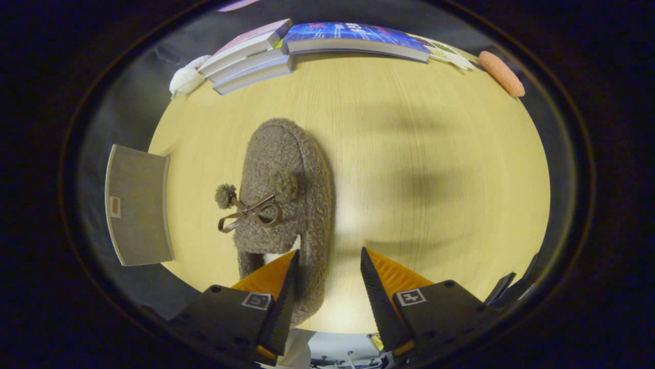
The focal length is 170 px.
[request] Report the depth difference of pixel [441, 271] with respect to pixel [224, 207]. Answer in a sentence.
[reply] The distance from the camera to pixel [441, 271] exceeds that to pixel [224, 207] by 0.034 meters.
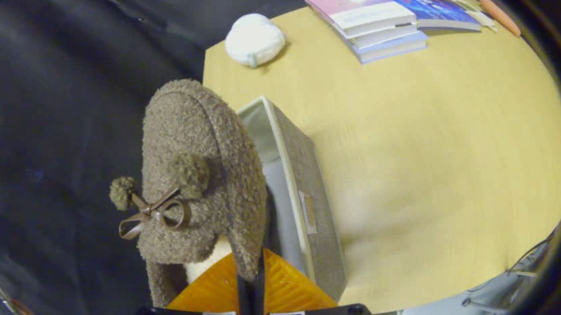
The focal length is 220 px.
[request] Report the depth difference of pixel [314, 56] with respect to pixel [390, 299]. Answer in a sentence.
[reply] The distance from the camera to pixel [314, 56] exceeds that to pixel [390, 299] by 0.201 meters.
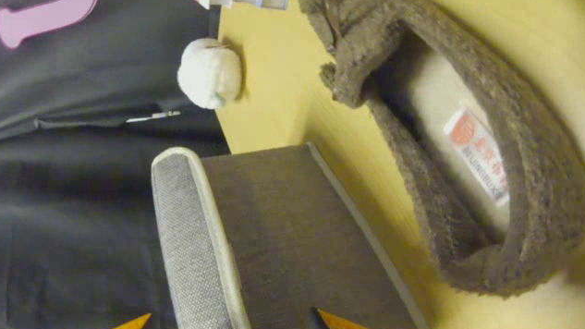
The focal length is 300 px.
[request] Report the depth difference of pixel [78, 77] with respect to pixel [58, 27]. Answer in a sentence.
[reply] The distance from the camera to pixel [78, 77] exceeds that to pixel [58, 27] by 0.131 meters.
